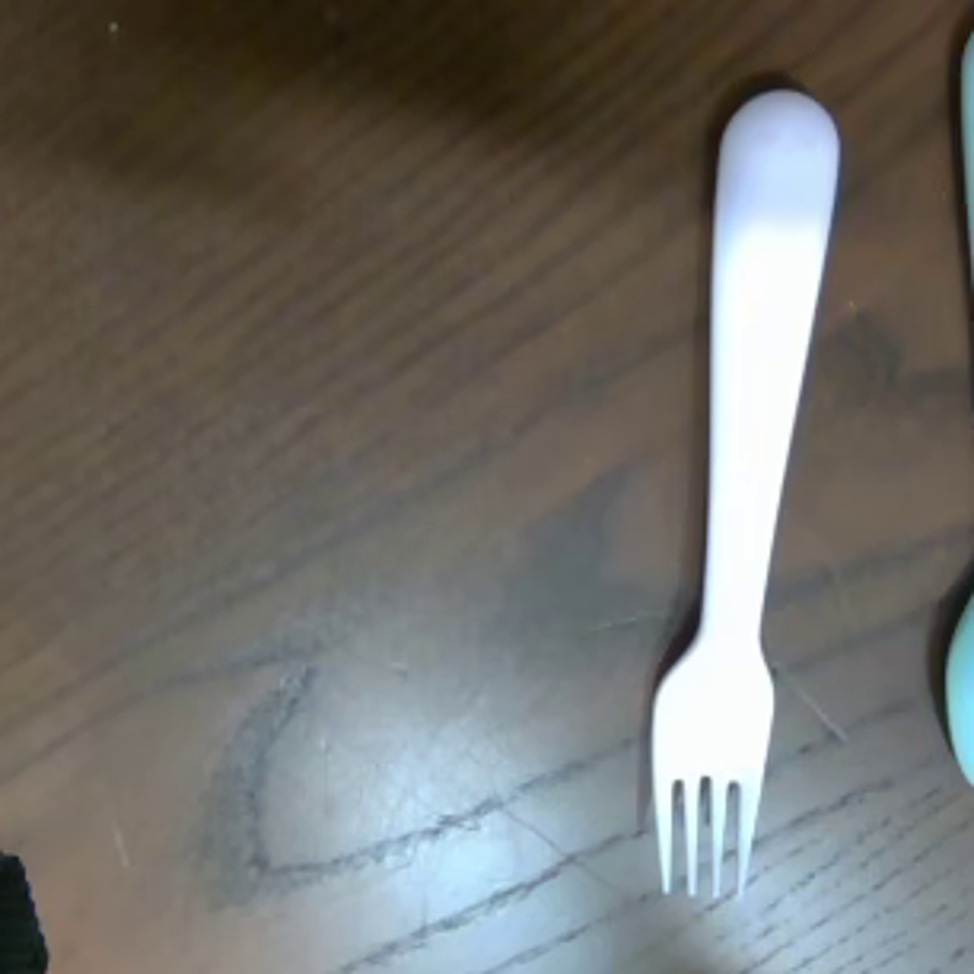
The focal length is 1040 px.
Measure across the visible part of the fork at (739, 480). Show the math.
Actual size ≈ 16.6 cm
Endpoints: (691, 892), (786, 92)
Apparent size = √((786 - 691)² + (892 - 92)²) = 806 px
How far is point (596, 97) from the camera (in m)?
0.192
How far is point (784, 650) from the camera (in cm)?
22.1
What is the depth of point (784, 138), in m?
0.186
